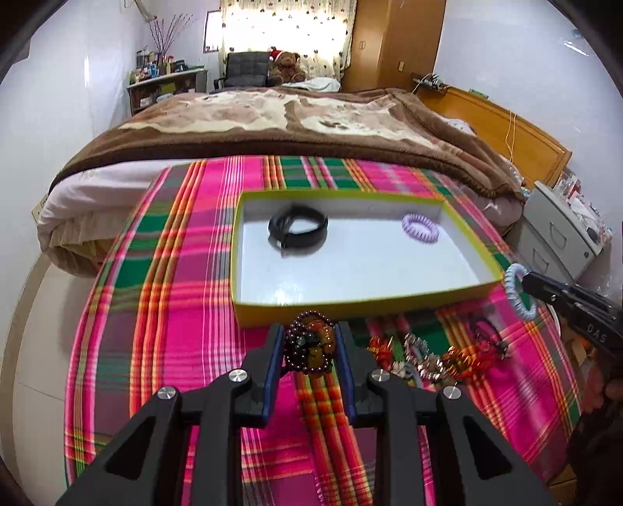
The breadth of the black wristband at (280, 224) is about 60 millimetres.
From the plaid cloth at (159, 322) to the black wristband at (280, 224) it is 151 millimetres.
Ranking the brown blanket at (379, 125) and the black wristband at (280, 224) by depth, the farther comes out as the brown blanket.
